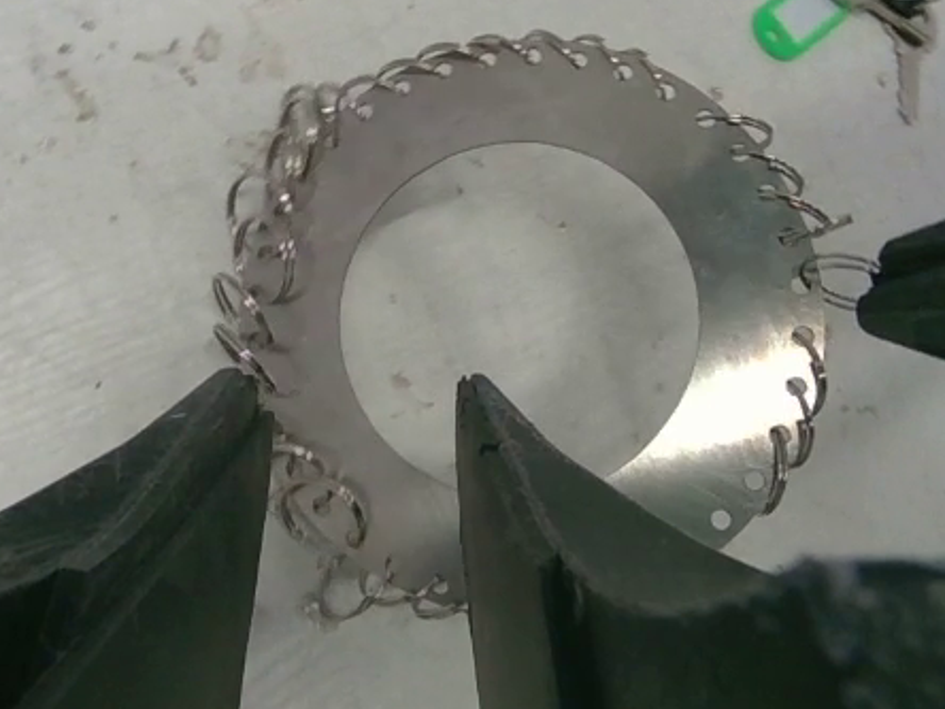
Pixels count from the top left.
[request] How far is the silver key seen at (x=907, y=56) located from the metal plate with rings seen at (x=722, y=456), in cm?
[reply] 22.6 cm
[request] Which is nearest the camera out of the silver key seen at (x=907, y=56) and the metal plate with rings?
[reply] The nearer one is the metal plate with rings.
